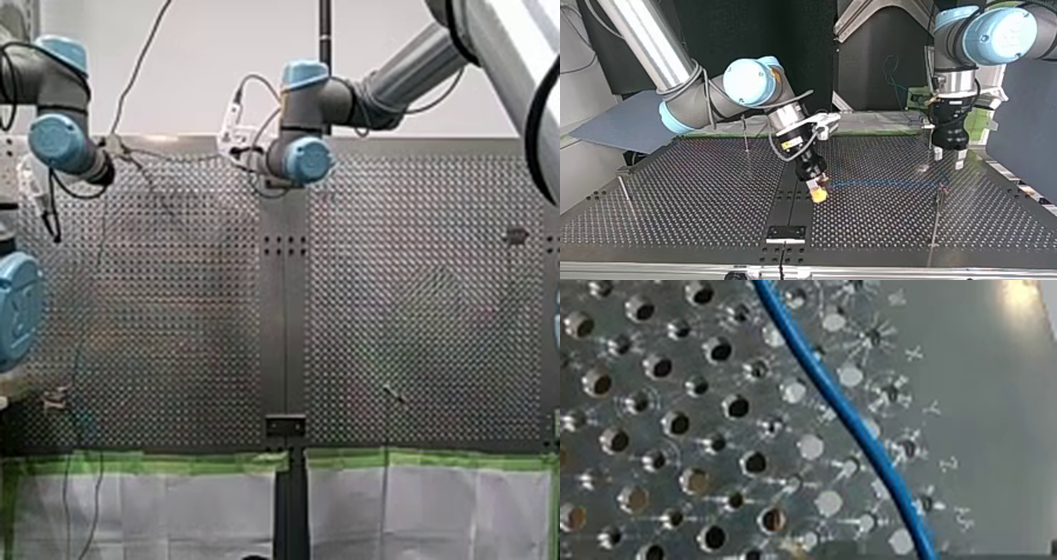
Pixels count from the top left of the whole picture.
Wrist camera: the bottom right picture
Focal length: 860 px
Is point (969, 355) less than 54 centimetres out from the lens? -> yes
distance from camera to point (653, 412) in cm? No need to be exact. -> 30 centimetres
If I'm looking through this camera, how far away is point (978, 495) in cm? No need to be exact. -> 29 centimetres
What's the as-the-crow-flies distance from point (653, 412) to point (969, 355) in cm? No need to be exact. -> 11 centimetres
